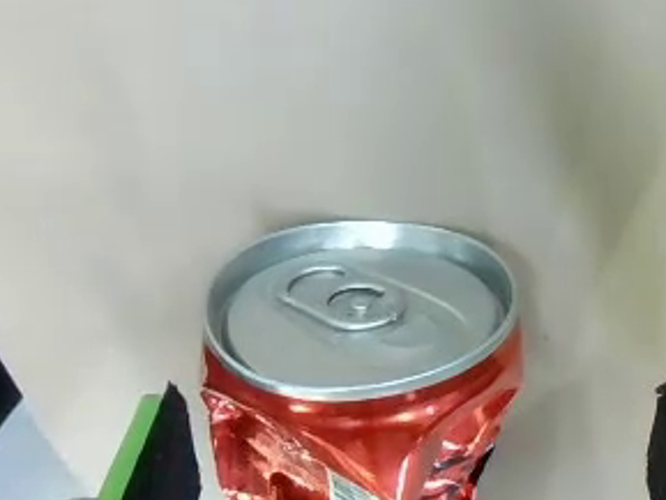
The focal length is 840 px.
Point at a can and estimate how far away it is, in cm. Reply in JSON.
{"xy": [362, 367], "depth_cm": 12.2}
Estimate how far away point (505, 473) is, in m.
0.17
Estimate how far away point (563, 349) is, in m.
0.15
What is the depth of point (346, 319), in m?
0.13
